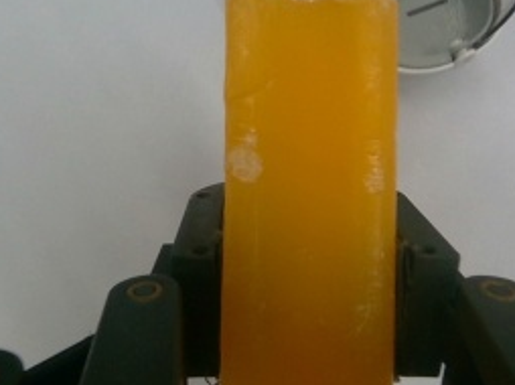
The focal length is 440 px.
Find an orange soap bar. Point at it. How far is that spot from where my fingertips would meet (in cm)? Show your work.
Where the fingertips would meet: at (291, 219), depth ≈ 11.2 cm
Orange soap bar: at (313, 45), depth ≈ 7.2 cm
Ahead = object depth - fingertip depth = 7.2 - 11.2 = -4.0 cm
Right of the fingertips ≈ 0.0 cm
Down from the fingertips ≈ -3.1 cm
Total distance = √(ahead² + right² + down²) = √((-4.0)² + 0.0² + (-3.1)²) = 5.1 cm
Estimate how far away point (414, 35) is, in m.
0.182
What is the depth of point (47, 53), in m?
0.227
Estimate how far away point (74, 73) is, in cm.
22.6
